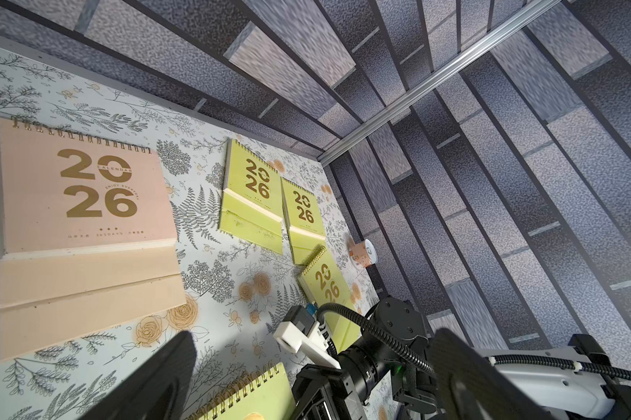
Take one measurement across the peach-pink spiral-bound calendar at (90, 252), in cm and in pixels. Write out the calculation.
Actual span ≈ 21.1 cm
Edges: (90, 136), (91, 332)
Apparent span = √((91 - 90)² + (332 - 136)²) = 196 px
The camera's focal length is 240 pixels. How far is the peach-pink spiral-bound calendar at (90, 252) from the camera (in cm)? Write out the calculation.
Distance from the camera = focal length × actual span / apparent span = 240 × 21.1 / 196 = 25.8 cm
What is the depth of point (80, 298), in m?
0.236
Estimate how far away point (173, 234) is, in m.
0.331
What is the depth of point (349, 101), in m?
0.756
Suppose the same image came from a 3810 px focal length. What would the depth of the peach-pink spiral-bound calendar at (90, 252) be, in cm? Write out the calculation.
Distance from the camera = focal length × actual span / apparent span = 3810 × 21.1 / 196 = 410.2 cm
